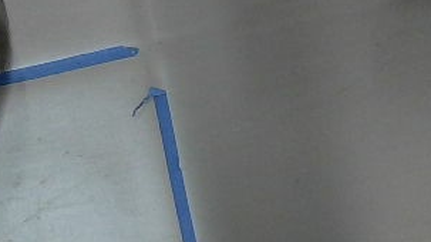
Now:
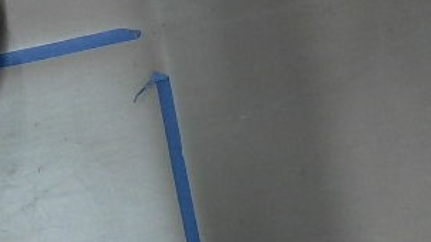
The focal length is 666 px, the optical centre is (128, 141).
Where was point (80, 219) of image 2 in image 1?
[82, 230]
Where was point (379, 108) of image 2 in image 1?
[368, 120]
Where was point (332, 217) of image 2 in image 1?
[325, 225]
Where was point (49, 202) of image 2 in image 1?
[52, 213]
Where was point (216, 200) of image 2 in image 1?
[213, 209]
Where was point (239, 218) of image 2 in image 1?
[235, 227]
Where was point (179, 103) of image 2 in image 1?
[176, 117]
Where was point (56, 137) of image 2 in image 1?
[58, 150]
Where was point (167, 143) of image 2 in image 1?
[164, 155]
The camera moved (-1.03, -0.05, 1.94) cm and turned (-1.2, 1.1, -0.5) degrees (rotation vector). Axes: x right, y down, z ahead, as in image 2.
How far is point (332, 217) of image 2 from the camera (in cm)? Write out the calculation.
Same point in image 1: (325, 225)
Lens distortion: small
Without the rotation = (325, 225) rotated by (1.2, -1.1, 0.5) degrees = (310, 212)
Shift in x = 310 − 332 = -22 px
Pixels from centre = 310 − 128 = 182 px
Depth = (focal length × move right − pixels from centre × move ahead) / shift = (666 × (-1.03) − 182 × 1.94) / (-22) = (-685.98 − 353.08) / (-22) = -1039.06 / (-22) = 47.2 cm
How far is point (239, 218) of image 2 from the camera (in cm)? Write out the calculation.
Same point in image 1: (235, 227)
Lens distortion: small
Without the rotation = (235, 227) rotated by (1.2, -1.1, 0.5) degrees = (221, 213)
Shift in x = 221 − 239 = -18 px
Pixels from centre = 221 − 128 = 93 px
Depth = (focal length × move right − pixels from centre × move ahead) / shift = (666 × (-1.03) − 93 × 1.94) / (-18) = (-685.98 − 180.42) / (-18) = -866.4 / (-18) = 48.1 cm
